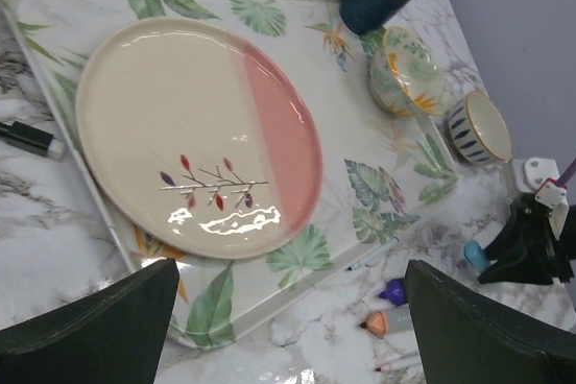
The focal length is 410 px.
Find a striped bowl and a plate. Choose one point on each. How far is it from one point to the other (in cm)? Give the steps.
Striped bowl: at (478, 129), depth ≈ 59.4 cm
Plate: at (199, 142), depth ≈ 32.4 cm
Offset across the image ≈ 34.2 cm
Depth offset = 59.4 - 32.4 = 27.0 cm
Total distance = sqrt(offset across the image^2 + depth offset^2) = sqrt(34.2^2 + 27.0^2) = 43.6 cm
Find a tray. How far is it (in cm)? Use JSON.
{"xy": [387, 165], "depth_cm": 48.4}
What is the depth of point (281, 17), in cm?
45.0
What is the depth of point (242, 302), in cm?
31.5
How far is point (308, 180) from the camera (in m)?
0.381
